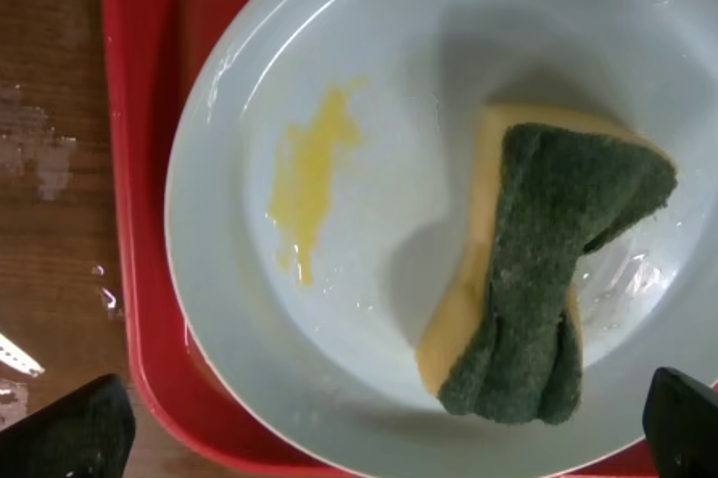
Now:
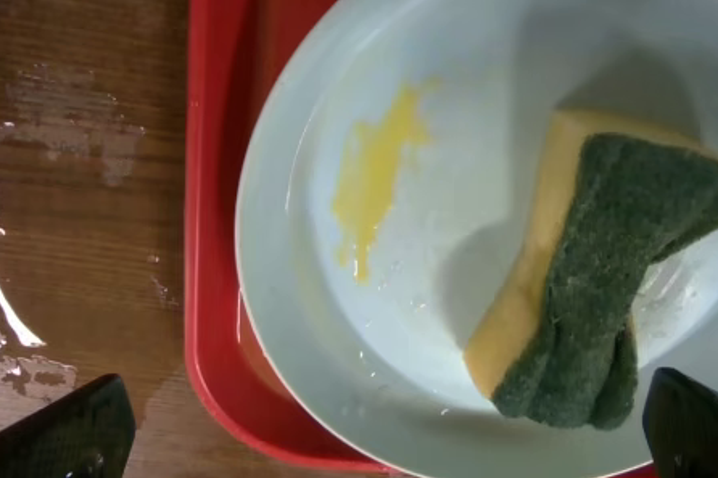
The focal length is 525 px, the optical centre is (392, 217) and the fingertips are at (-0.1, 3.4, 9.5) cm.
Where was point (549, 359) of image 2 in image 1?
[492, 355]
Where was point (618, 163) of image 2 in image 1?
[539, 153]
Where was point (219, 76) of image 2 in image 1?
[141, 85]
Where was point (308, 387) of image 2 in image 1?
[256, 392]
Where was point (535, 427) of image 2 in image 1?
[486, 424]
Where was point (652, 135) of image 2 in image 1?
[574, 124]
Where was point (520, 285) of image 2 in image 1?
[464, 282]
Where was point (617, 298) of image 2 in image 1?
[549, 289]
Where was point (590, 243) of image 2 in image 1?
[521, 235]
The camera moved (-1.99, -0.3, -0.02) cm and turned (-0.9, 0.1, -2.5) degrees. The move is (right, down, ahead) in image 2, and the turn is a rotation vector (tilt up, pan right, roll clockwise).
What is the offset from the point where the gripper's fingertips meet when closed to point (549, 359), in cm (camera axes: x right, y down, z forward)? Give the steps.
In image 1: (492, 355)
Lens distortion: small
Corrected for the turn = (492, 355) rotated by (0.9, -0.1, 2.5) degrees = (485, 350)
Parallax in x = 485 - 549 = -64 px
Pixels from centre = 485 - 392 = 93 px
Depth = (focal length * move right - pixels from centre * move ahead) / parallax = (525 * (-1.99) - 93 * (-0.02)) / (-64) = (-1044.75 - (-1.86)) / (-64) = -1042.89 / (-64) = 16.3 cm
Right of the camera = (x - centre x) * depth / focal length = (549 - 392) * 16.3 / 525 = 4.9 cm
Down from the camera = (y - centre y) * depth / focal length = (359 - 217) * 16.3 / 525 = 4.4 cm
Offset = (right, down, depth) - fingertips = (4.9, 4.4, 16.3) - (-0.1, 3.4, 9.5) = (5.0, 1.0, 6.8) cm
Would the fingertips close on that exact spot? no
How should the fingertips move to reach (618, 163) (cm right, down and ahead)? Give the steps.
In image 1: (539, 153)
Lens distortion: small
Corrected for the turn = (539, 153) rotated by (0.9, -0.1, 2.5) degrees = (541, 151)
Parallax in x = 541 - 618 = -77 px
Pixels from centre = 541 - 392 = 149 px
Depth = (focal length * move right - pixels from centre * move ahead) / parallax = (525 * (-1.99) - 149 * (-0.02)) / (-77) = (-1044.75 - (-2.98)) / (-77) = -1041.77 / (-77) = 13.5 cm
Right of the camera = (x - centre x) * depth / focal length = (618 - 392) * 13.5 / 525 = 5.8 cm
Down from the camera = (y - centre y) * depth / focal length = (163 - 217) * 13.5 / 525 = -1.4 cm
Offset = (right, down, depth) - fingertips = (5.8, -1.4, 13.5) - (-0.1, 3.4, 9.5) = (5.9, -4.8, 4.0) cm
Would the fingertips close on that exact spot? no
